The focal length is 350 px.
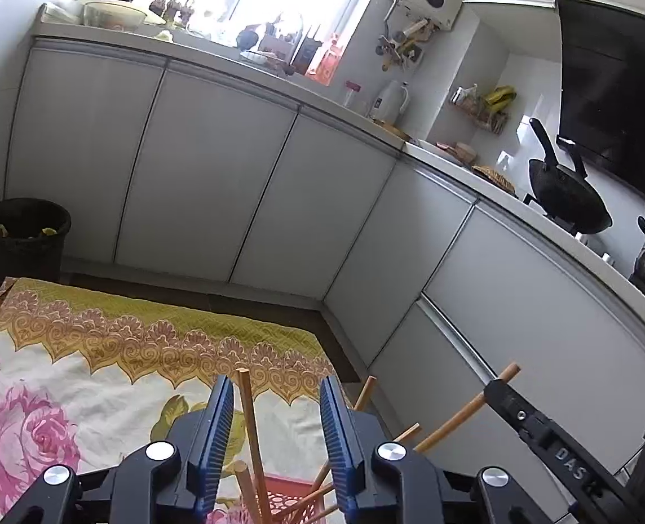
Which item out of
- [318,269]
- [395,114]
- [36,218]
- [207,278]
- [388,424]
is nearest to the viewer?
[36,218]

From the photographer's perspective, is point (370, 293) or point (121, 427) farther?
point (370, 293)

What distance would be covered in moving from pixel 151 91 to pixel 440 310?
977 mm

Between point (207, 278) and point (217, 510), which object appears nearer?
point (217, 510)

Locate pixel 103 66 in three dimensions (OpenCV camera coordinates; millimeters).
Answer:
(-536, -530, 663)

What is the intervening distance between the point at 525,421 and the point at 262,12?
5.589 ft

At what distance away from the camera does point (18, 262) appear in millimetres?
541

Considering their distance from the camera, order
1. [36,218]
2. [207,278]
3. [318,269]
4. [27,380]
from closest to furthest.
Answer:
[27,380] → [36,218] → [207,278] → [318,269]

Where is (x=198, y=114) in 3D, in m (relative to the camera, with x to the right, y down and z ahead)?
(-0.325, -0.414, 0.849)

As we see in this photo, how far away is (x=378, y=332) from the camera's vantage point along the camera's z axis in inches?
43.84

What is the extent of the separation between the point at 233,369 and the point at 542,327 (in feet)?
2.161

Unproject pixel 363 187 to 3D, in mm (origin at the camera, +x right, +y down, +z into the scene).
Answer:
(147, -261, 1195)

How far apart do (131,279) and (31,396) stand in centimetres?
78.4

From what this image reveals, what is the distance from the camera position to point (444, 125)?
1.455m

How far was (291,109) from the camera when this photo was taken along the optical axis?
0.953 metres

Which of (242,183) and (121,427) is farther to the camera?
(242,183)

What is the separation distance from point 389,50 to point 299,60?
45.8cm

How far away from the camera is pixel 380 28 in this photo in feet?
4.598

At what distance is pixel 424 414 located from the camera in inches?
34.47

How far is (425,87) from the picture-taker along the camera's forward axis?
4.917 ft

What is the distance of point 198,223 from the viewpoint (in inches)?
40.22

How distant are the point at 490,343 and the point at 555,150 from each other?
3.233 feet

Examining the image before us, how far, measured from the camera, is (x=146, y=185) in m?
0.886
